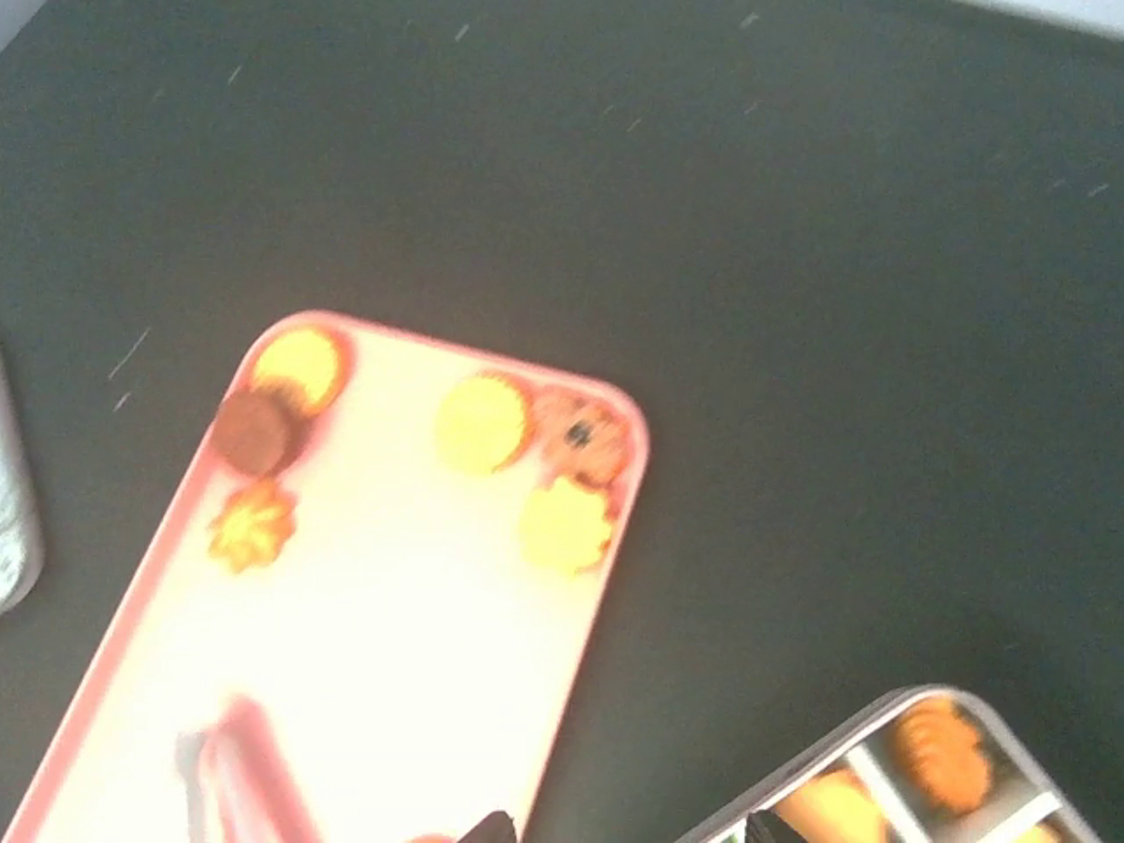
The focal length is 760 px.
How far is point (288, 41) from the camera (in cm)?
48.6
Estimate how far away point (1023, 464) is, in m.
0.325
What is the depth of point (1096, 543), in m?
0.310
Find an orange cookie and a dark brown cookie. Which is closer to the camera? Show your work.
Orange cookie: at (938, 742), depth ~ 26.2 cm
Dark brown cookie: at (255, 429), depth ~ 36.3 cm
Compare the depths: 26.2 < 36.3
Closer to the camera: orange cookie
